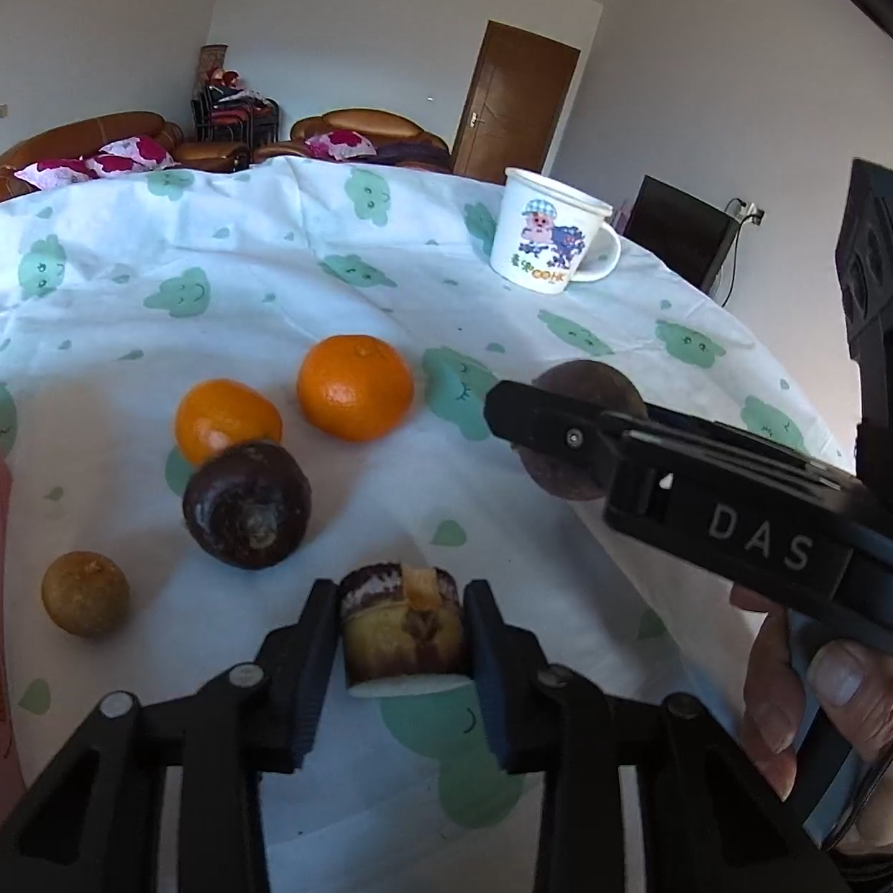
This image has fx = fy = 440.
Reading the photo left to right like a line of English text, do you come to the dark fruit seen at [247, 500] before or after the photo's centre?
Before.

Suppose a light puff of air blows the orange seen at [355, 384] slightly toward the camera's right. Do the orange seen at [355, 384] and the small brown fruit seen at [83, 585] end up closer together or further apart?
Further apart.

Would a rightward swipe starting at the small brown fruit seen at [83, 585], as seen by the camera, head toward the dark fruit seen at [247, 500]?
Yes.

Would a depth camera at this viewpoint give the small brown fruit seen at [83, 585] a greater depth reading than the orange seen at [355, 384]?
No.

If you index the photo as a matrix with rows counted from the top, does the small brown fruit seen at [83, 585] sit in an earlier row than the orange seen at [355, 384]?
No.

